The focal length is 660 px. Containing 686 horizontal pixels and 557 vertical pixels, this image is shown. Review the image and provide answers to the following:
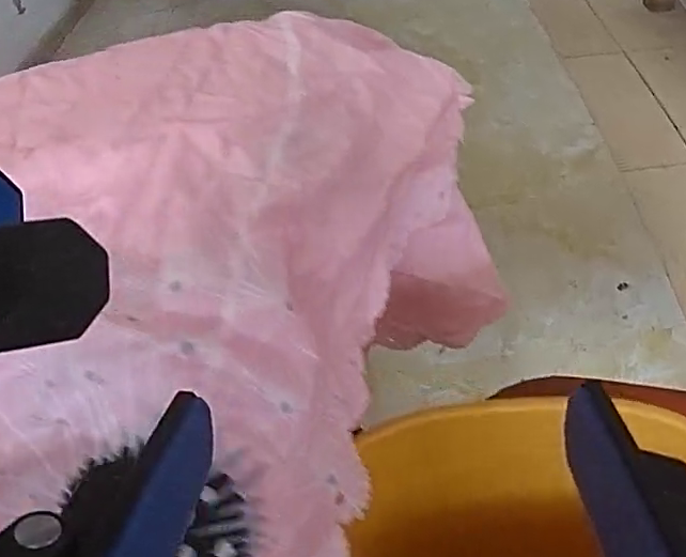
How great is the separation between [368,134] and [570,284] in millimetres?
968

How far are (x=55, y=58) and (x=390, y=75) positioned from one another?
2.457m

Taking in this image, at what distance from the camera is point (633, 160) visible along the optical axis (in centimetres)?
132.7

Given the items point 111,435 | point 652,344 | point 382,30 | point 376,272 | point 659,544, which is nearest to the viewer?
point 659,544

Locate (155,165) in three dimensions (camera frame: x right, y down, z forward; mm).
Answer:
(-71, -42, 239)

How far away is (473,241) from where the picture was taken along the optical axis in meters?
0.417

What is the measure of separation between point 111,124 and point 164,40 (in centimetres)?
8.7

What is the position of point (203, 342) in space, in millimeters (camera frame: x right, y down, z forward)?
(-39, 18, 181)

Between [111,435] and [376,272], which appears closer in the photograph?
[111,435]

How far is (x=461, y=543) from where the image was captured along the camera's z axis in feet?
1.187

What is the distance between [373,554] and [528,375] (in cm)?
76.2

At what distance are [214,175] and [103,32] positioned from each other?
252.2cm

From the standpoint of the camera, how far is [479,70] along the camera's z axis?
5.511 feet

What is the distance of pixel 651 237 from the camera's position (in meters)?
1.176

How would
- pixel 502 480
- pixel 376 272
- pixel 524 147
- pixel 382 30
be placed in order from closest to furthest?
1. pixel 376 272
2. pixel 502 480
3. pixel 524 147
4. pixel 382 30

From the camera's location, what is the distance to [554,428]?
0.930ft

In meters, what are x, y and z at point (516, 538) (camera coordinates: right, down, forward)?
(0.101, 0.157, 0.361)

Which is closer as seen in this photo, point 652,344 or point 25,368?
point 25,368

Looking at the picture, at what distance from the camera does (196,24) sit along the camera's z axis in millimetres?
2246

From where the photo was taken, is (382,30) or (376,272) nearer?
(376,272)

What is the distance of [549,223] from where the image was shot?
4.122 ft

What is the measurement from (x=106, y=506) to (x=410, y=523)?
0.274 m

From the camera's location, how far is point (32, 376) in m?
0.174
